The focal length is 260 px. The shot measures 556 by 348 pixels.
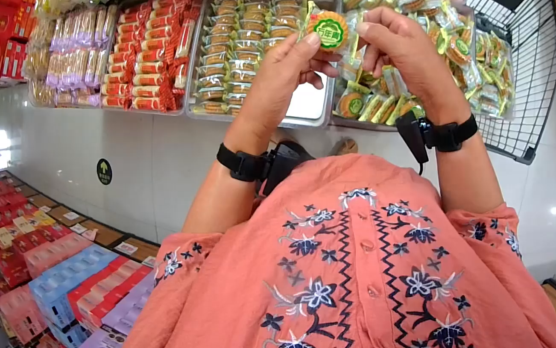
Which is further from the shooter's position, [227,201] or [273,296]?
[227,201]

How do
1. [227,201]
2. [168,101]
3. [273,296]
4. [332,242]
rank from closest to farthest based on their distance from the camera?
[273,296] → [332,242] → [227,201] → [168,101]

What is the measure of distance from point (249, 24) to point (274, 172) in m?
0.343

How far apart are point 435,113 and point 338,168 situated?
150 millimetres

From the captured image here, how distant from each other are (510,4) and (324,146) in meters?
1.071

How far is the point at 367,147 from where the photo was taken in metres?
1.279

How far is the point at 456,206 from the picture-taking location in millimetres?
288

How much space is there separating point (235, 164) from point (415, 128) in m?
0.234

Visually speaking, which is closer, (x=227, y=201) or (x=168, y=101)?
(x=227, y=201)

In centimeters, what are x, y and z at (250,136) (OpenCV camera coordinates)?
(-3.3, -4.5, 31.8)

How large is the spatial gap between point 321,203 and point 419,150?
157 mm

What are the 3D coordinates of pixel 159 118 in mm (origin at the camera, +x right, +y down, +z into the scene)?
(-736, -319, 1473)

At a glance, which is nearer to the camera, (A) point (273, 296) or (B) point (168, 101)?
(A) point (273, 296)

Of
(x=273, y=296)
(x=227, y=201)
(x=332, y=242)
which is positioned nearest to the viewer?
(x=273, y=296)

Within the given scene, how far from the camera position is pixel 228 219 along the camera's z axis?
339mm

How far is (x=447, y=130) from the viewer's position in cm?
26.0

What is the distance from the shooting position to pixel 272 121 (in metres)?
0.317

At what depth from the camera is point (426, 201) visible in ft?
0.898

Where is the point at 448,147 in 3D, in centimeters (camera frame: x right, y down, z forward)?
(20.7, -2.9, 27.0)

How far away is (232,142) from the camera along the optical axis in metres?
0.322

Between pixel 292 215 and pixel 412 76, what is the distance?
0.678 feet

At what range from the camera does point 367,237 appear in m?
0.212

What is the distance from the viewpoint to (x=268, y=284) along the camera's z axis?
0.185m
